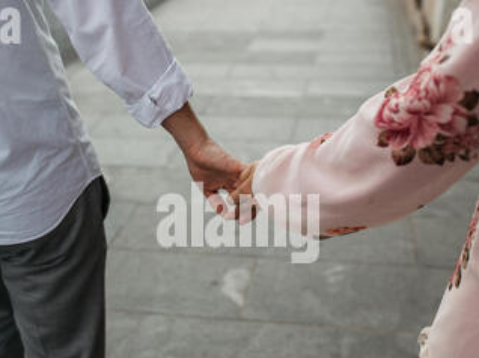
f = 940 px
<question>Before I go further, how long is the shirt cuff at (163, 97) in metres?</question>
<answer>It measures roughly 0.14 metres.</answer>
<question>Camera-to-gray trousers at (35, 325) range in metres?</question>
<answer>Approximately 2.17 metres.</answer>
